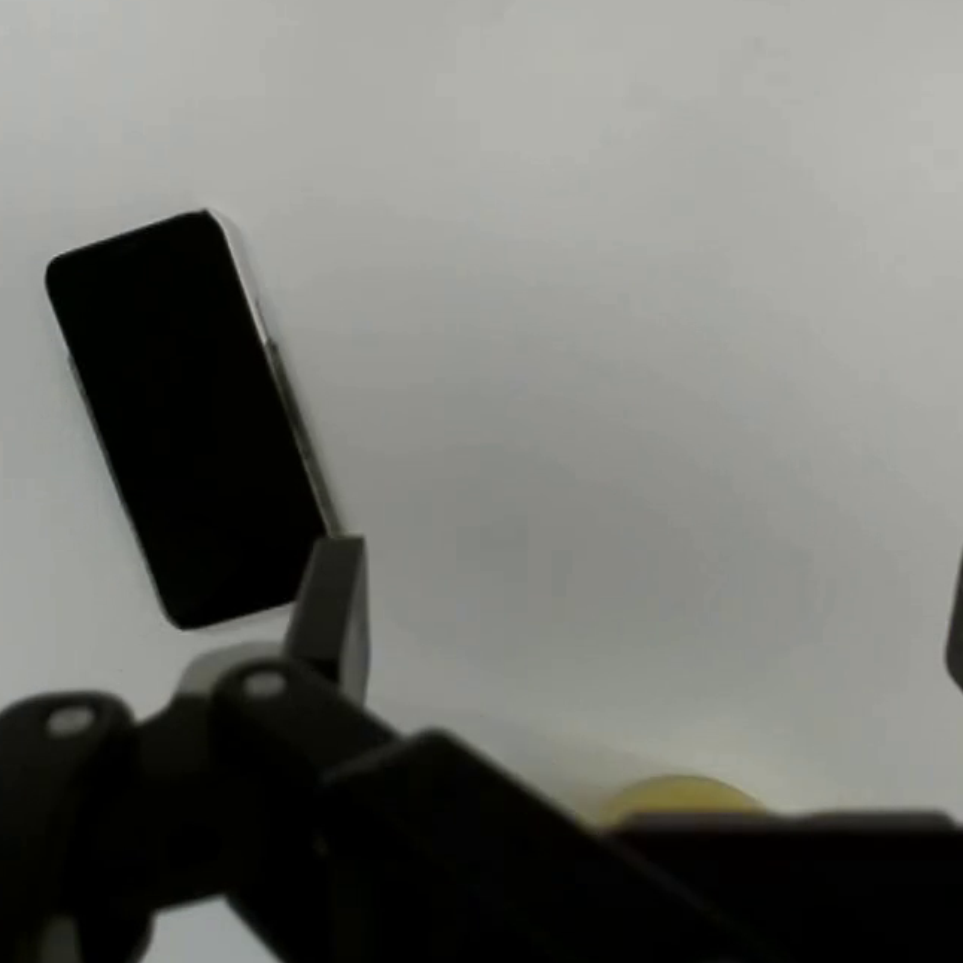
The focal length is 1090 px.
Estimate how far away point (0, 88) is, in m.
0.398
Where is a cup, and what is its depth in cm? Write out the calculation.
Position in the image: (679, 796)
Endpoints: (603, 803), (745, 793)
Size in the image = √((745 − 603)² + (803 − 793)²) = 142 px
Physical size ≈ 5.3 cm
Distance from the camera = focal length × physical size ÷ size in the image = 1090 × 5.3 ÷ 142 = 40.7 cm
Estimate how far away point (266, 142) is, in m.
0.391
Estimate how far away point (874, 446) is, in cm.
38.4
